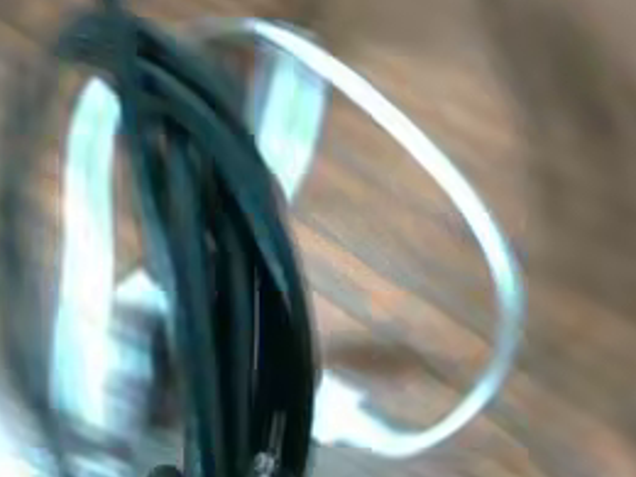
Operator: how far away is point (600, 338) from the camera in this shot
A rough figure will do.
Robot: 208 mm
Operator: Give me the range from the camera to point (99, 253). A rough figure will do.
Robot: 230 mm
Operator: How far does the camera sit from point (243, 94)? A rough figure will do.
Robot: 228 mm
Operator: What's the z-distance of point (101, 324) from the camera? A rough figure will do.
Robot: 227 mm
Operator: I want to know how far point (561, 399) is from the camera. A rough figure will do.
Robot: 207 mm
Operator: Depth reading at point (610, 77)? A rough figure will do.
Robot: 215 mm
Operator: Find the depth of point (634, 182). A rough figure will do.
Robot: 211 mm
